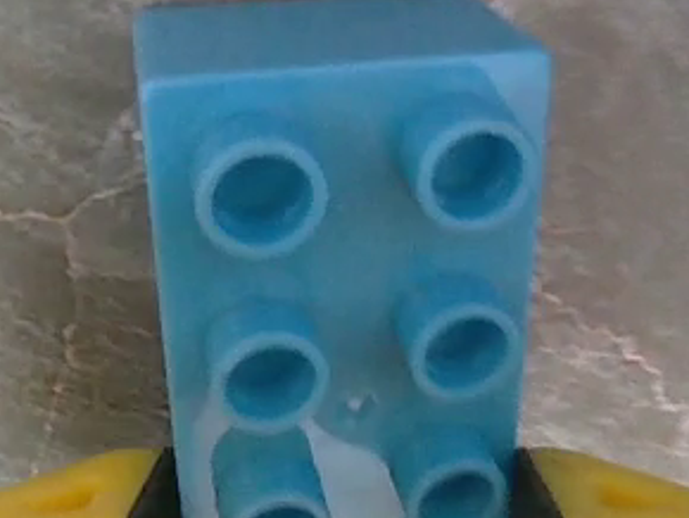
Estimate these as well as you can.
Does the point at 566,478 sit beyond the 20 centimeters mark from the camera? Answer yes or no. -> No
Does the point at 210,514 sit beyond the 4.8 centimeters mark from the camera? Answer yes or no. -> Yes
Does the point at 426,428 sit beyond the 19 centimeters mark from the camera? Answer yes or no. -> No
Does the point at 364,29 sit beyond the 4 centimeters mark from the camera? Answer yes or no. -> Yes
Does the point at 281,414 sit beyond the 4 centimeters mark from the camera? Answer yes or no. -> Yes
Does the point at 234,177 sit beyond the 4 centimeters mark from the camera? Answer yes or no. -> Yes
